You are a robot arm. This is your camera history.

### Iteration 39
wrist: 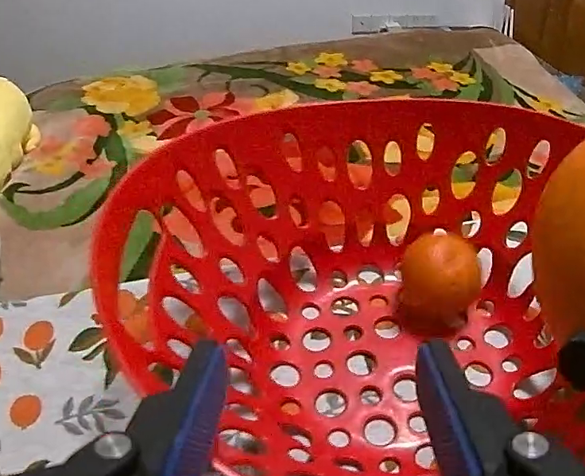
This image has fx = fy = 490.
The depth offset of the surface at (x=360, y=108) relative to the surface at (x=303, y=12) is -163.5 cm.

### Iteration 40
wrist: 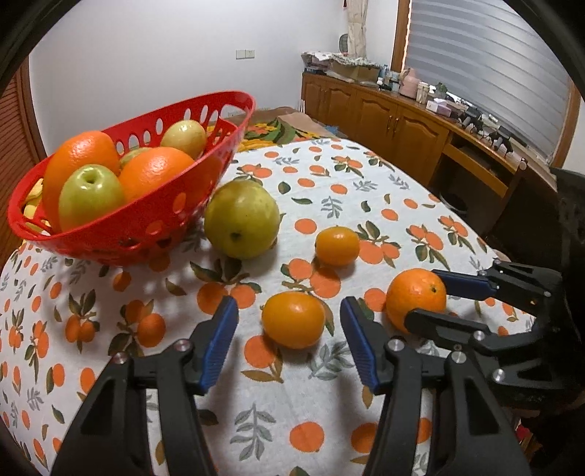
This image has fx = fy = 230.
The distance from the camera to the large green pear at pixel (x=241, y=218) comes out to 14.5 cm.
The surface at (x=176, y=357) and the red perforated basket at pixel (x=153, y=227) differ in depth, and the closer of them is the surface at (x=176, y=357).
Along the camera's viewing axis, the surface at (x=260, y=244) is 15.8 cm out.
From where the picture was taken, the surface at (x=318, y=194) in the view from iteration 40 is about 25.0 cm away.
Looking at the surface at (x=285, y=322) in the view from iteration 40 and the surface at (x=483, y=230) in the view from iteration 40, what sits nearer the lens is the surface at (x=285, y=322) in the view from iteration 40.
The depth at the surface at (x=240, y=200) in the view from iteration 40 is 14.7 cm.
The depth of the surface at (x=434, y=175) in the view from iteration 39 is 28.1 cm.
